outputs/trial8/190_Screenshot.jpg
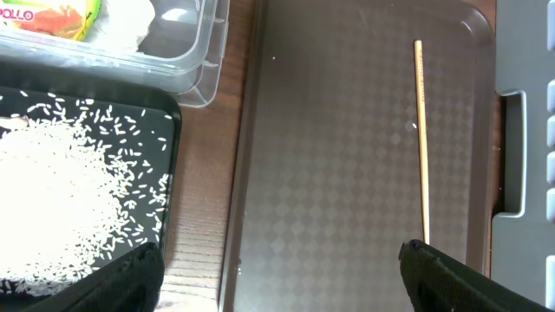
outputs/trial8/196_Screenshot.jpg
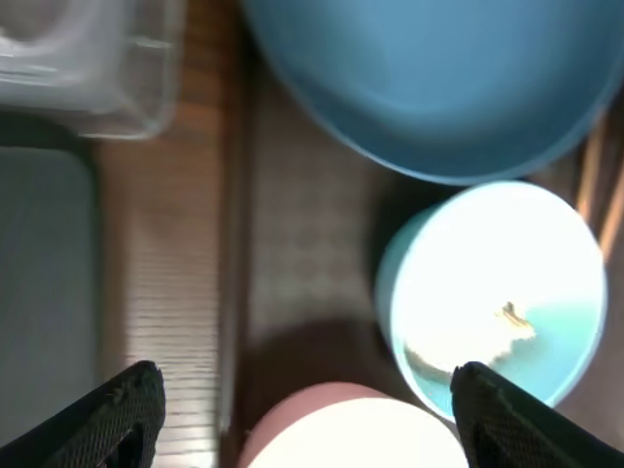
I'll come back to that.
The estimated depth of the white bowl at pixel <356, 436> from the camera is 7.4 inches.
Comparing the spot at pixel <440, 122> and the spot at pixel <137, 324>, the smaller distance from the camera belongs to the spot at pixel <137, 324>.
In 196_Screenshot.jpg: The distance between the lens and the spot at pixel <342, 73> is 8.6 inches.
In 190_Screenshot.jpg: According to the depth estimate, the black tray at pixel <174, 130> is 10.3 inches from the camera.
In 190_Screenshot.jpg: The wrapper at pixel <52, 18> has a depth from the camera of 8.6 inches.
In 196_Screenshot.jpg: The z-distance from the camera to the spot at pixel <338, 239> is 8.9 inches.
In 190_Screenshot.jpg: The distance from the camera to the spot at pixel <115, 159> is 9.7 inches.
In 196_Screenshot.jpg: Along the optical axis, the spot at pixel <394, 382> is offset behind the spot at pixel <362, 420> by 2.1 inches.
